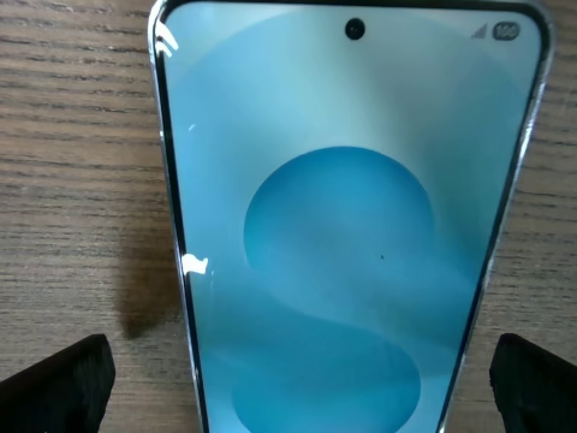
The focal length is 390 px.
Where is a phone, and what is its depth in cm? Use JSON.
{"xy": [348, 108], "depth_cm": 7.5}
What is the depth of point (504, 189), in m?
0.087
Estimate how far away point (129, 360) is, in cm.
11.0
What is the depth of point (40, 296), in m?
0.099
